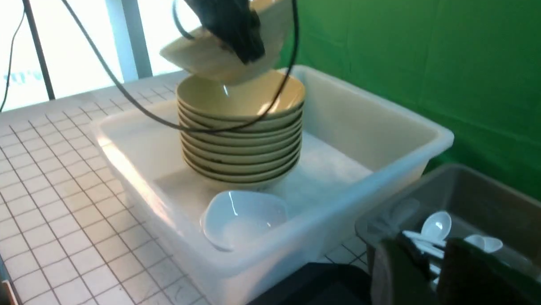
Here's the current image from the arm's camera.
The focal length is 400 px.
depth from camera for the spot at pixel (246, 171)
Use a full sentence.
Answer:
The spot at pixel (246, 171) sits 61.7 cm from the camera.
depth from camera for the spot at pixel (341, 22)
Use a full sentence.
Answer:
The spot at pixel (341, 22) sits 87.3 cm from the camera.
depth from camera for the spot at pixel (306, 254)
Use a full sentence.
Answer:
The spot at pixel (306, 254) sits 57.6 cm from the camera.
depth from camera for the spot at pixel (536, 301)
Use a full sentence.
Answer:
The spot at pixel (536, 301) sits 8.3 cm from the camera.
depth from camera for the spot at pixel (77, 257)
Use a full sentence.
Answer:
The spot at pixel (77, 257) sits 61.6 cm from the camera.
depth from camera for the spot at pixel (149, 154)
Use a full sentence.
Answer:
The spot at pixel (149, 154) sits 73.6 cm from the camera.
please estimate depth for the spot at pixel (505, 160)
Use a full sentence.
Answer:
The distance between the lens and the spot at pixel (505, 160) is 67.9 cm.
